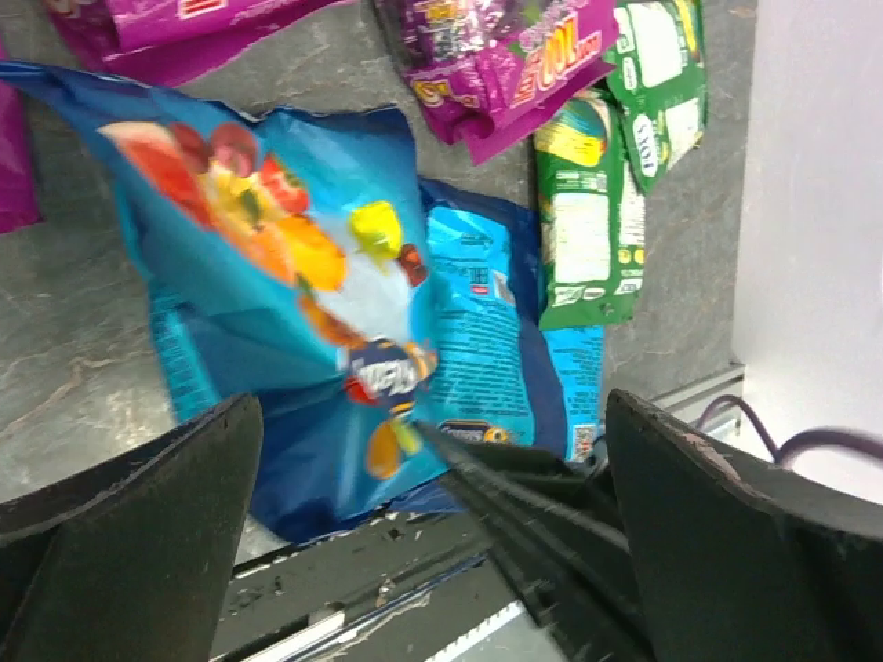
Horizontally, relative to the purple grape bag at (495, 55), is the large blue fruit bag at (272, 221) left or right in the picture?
left
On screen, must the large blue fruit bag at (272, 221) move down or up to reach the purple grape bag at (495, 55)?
up
